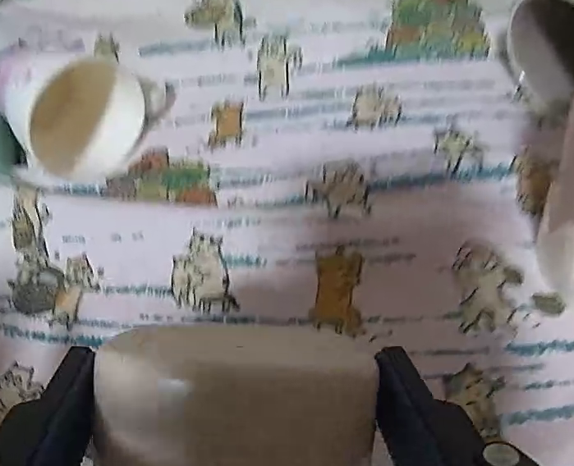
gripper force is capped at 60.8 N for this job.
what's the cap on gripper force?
it's capped at 60.8 N.

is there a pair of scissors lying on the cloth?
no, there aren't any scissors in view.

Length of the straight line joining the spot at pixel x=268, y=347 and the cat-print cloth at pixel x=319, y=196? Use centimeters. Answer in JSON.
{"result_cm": 16.0}

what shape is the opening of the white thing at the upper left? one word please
round

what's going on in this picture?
a gripper is hovering over a pale cloth covered in little cartoon animals, with a white cup on its side at the left and other pale objects at the right edge.

